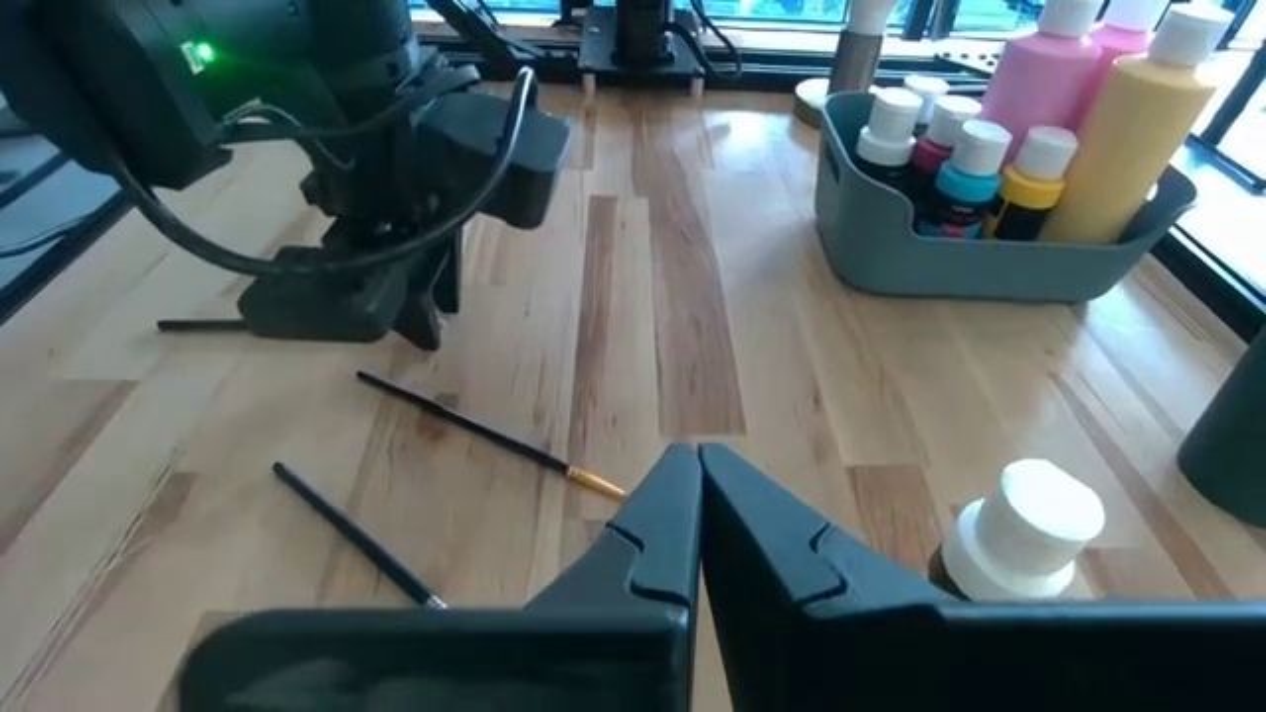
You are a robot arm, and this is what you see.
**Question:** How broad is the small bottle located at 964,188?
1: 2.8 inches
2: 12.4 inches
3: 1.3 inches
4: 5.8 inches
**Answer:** 3

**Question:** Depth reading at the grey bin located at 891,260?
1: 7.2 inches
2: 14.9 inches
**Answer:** 2

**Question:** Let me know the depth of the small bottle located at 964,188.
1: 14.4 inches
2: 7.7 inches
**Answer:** 1

